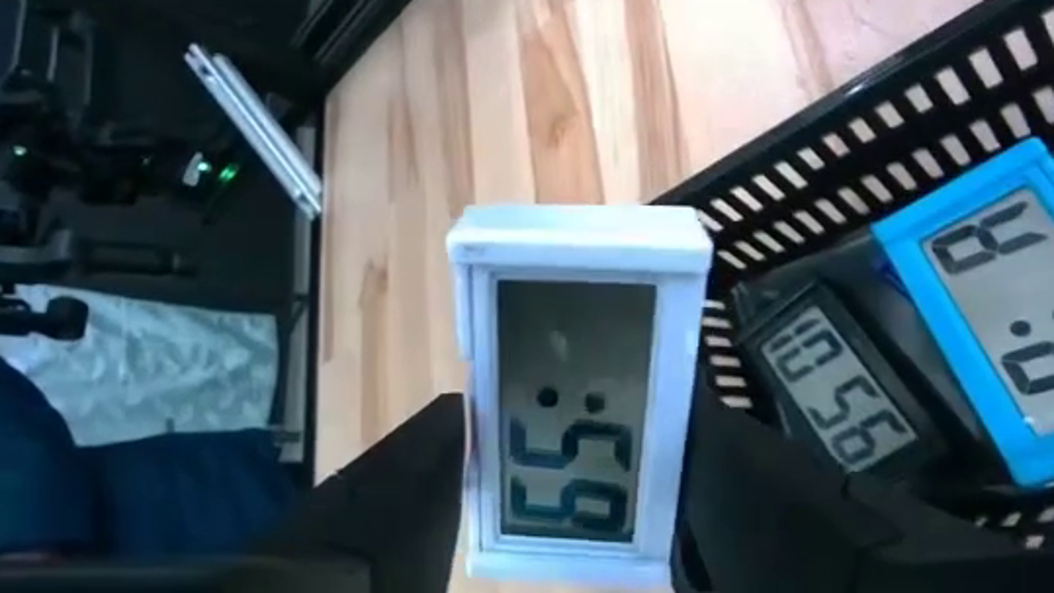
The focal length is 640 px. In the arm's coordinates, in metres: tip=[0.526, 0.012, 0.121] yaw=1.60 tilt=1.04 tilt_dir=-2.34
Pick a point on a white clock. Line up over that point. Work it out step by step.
White clock: at (579, 276)
Going straight down, the gripper lands at: (585, 430)
Error right in the image ≈ 0.019 m
Error up in the image ≈ 0.017 m
Image right, in the arm's axes = (cos(yaw), sin(yaw)) = (cos(1.60), sin(1.60)) = (-0.029, 1.000)
Image up, in the arm's axes = (-sin(yaw), cos(yaw)) = (-1.000, -0.029)
Move = error right × image right + error up × image up = 0.019 × (-0.029, 1.000) + 0.017 × (-1.000, -0.029) = (-0.018, 0.019) m
Target = tip + move = (0.526, 0.012) + (-0.018, 0.019) = (0.508, 0.031) m
Length of the move = √((-0.018)² + 0.019²) = 0.026 m
Already lined up (within 0.02 m)? 0.026 ≥ 0.02, so no
